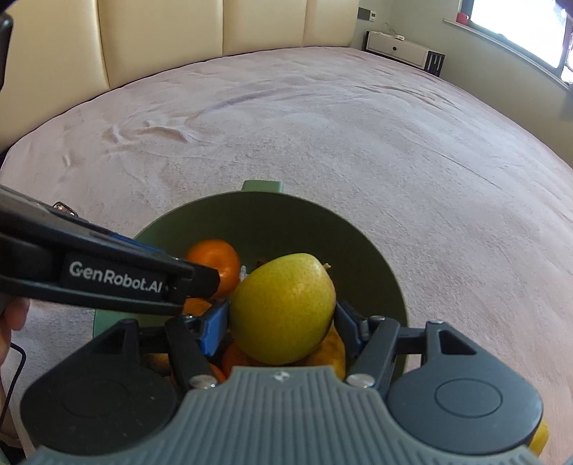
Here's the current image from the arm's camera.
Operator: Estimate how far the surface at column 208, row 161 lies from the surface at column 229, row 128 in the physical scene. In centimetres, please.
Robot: roughly 11.4 centimetres
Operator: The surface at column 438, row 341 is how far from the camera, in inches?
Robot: roughly 2.9 inches
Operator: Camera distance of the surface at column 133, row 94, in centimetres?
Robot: roughly 60.0 centimetres
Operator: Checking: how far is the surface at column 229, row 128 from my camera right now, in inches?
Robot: roughly 17.3 inches
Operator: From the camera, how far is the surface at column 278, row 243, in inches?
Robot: roughly 9.0 inches
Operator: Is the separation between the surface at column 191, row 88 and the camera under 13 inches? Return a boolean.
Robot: false
